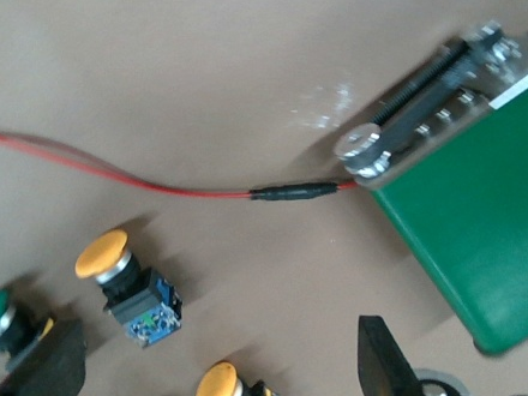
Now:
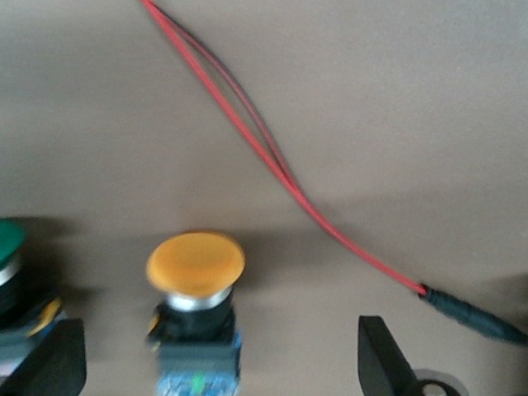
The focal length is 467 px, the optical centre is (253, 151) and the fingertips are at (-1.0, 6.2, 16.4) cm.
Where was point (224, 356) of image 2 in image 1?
[147, 295]
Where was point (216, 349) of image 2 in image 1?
[141, 293]
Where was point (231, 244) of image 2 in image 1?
[118, 231]
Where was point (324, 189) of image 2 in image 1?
[151, 170]
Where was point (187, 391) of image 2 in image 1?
[146, 326]
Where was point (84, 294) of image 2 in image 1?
[69, 307]
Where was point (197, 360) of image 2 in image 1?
[135, 306]
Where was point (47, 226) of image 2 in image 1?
[22, 280]
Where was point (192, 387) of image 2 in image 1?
[146, 322]
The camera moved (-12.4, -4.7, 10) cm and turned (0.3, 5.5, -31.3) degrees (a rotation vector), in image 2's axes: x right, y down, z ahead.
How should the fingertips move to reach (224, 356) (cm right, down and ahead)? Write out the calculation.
Match in image 1: (147, 295)
Lens distortion: small
With the camera's turn undone = (147, 295) rotated by (-0.3, -5.5, 31.3) degrees = (38, 212)
Disparity in x = 38 - 224 = -186 px
Pixels from centre = 38 - 253 = -215 px
Depth = (focal length * move right - pixels from centre * move ahead) / disparity = (467 * (-12.4) - (-215) * 10) / (-186) = (-5790.8 - (-2150)) / (-186) = -3640.8 / (-186) = 19.6 cm
Right of the camera = (x - centre x) * depth / focal length = (224 - 253) * 19.6 / 467 = -1.2 cm
Down from the camera = (y - centre y) * depth / focal length = (356 - 151) * 19.6 / 467 = 8.6 cm
From the fingertips = (right, down, depth) - fingertips = (-1.2, 8.6, 19.6) - (-1.0, 6.2, 16.4) = (-0.2, 2.4, 3.2) cm
Between the fingers? no
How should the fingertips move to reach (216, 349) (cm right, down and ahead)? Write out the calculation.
Match in image 1: (141, 293)
Lens distortion: small
With the camera's turn undone = (141, 293) rotated by (-0.3, -5.5, 31.3) degrees = (33, 207)
Disparity in x = 33 - 216 = -183 px
Pixels from centre = 33 - 253 = -220 px
Depth = (focal length * move right - pixels from centre * move ahead) / disparity = (467 * (-12.4) - (-220) * 10) / (-183) = (-5790.8 - (-2200)) / (-183) = -3590.8 / (-183) = 19.6 cm
Right of the camera = (x - centre x) * depth / focal length = (216 - 253) * 19.6 / 467 = -1.6 cm
Down from the camera = (y - centre y) * depth / focal length = (349 - 151) * 19.6 / 467 = 8.3 cm
From the fingertips = (right, down, depth) - fingertips = (-1.6, 8.3, 19.6) - (-1.0, 6.2, 16.4) = (-0.6, 2.1, 3.2) cm
Between the fingers? no
